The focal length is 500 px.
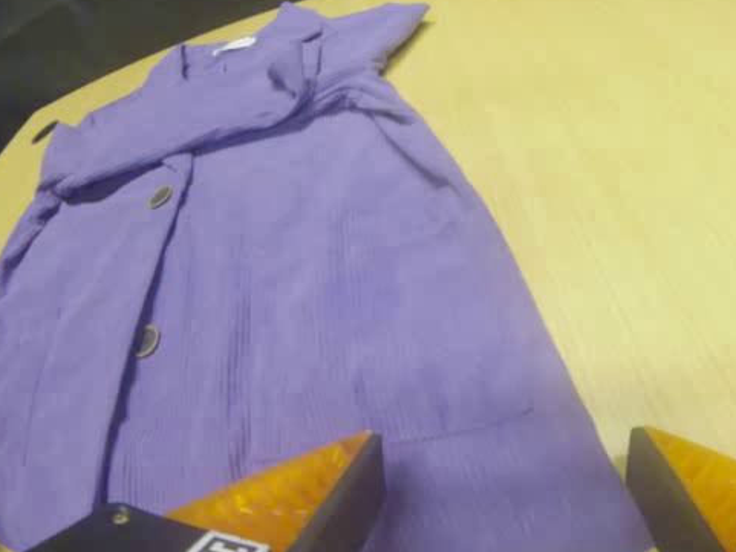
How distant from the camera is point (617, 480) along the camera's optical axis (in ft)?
0.483

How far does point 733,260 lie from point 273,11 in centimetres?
68.0

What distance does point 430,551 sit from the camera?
0.503 feet

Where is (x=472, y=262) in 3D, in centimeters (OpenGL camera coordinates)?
(4.8, 0.7, -22.3)

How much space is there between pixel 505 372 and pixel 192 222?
0.746 ft

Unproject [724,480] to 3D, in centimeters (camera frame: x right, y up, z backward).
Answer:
(8.6, -6.5, -9.2)

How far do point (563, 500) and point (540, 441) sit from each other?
0.092 ft

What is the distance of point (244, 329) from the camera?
0.245 m

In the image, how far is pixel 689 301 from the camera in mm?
178

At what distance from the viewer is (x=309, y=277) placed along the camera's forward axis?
25.1 centimetres

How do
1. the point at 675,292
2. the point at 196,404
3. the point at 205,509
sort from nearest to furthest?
the point at 205,509 < the point at 675,292 < the point at 196,404

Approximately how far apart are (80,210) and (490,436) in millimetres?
395

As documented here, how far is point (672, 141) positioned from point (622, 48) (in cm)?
13.4

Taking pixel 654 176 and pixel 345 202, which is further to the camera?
pixel 345 202

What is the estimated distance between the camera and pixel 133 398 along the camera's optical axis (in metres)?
0.241

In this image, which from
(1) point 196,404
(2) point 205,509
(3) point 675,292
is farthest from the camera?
(1) point 196,404

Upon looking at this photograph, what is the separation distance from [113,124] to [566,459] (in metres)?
0.504

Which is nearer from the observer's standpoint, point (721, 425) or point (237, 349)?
point (721, 425)

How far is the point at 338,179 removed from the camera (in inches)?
11.47

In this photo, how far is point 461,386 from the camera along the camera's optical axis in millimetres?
190

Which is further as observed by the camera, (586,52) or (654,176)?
(586,52)

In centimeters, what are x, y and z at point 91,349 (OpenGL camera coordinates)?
(-17.4, -5.5, -26.5)

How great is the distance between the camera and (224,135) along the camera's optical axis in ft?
1.153
